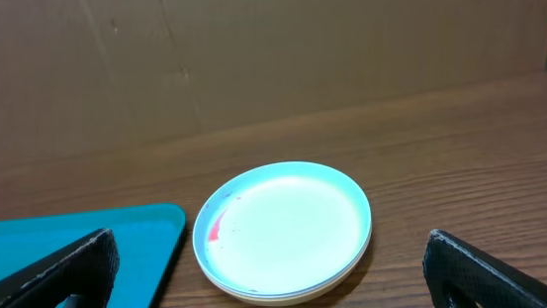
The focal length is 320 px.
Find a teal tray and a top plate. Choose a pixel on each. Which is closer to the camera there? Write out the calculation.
Teal tray: at (75, 229), depth ≈ 43.6 cm
Top plate: at (292, 224), depth ≈ 34.7 cm
Depths: 34.7 < 43.6
Closer to the camera: top plate
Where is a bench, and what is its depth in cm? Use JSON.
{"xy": [470, 169], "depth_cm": 37.5}
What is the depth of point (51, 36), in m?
0.58
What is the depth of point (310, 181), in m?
0.39
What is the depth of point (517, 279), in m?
0.06
